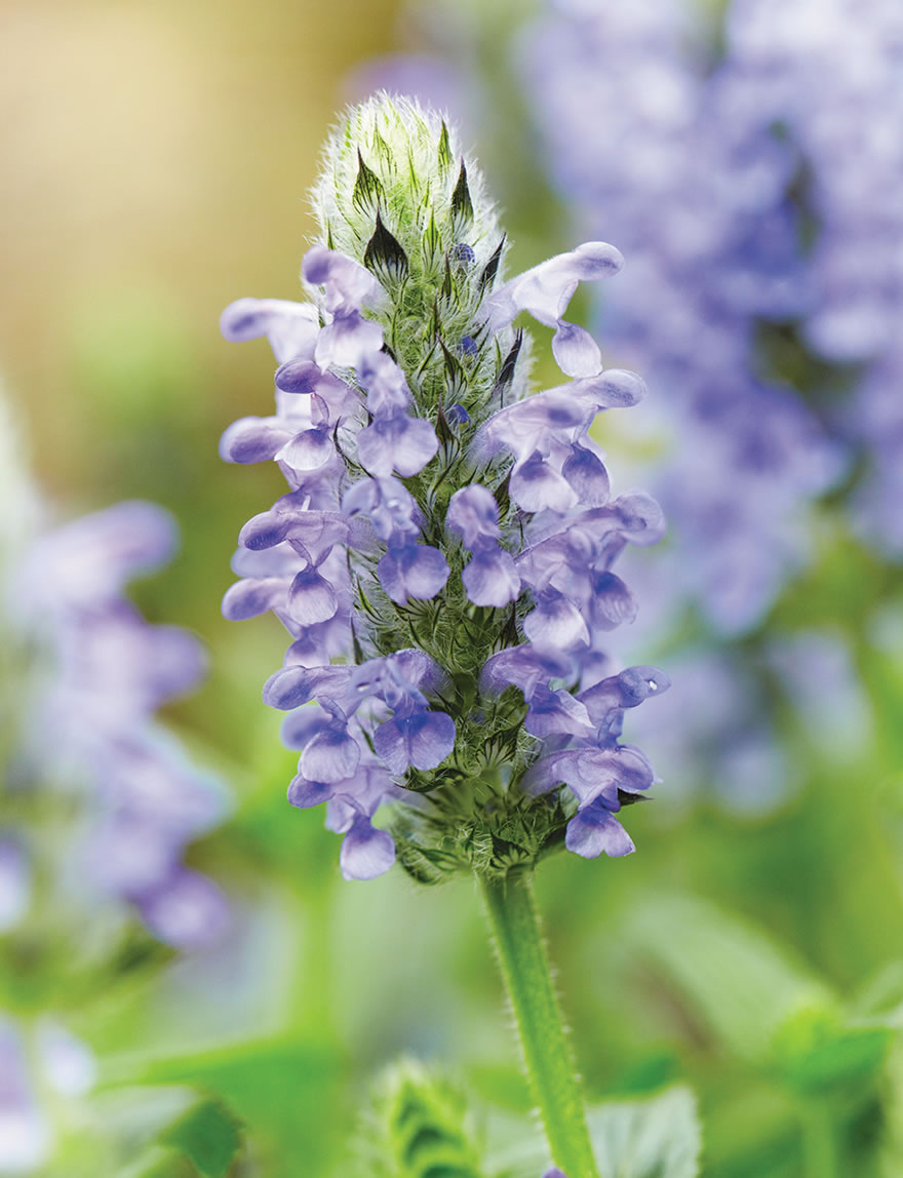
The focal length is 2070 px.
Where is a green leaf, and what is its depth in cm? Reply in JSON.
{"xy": [724, 970], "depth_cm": 20.3}
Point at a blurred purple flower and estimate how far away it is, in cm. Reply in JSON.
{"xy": [120, 717], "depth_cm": 21.1}
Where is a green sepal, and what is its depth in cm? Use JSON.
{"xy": [385, 253], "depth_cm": 14.2}
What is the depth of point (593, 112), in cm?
25.9
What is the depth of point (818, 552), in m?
0.25
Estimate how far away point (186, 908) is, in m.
0.21
